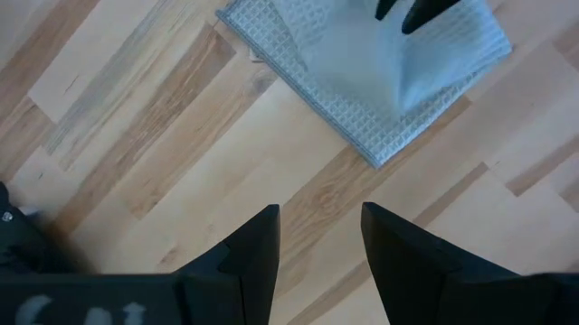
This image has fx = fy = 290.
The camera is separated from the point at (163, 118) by 28.3 centimeters.
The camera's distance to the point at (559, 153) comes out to 24.4 centimeters.
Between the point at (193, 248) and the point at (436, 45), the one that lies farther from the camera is the point at (193, 248).
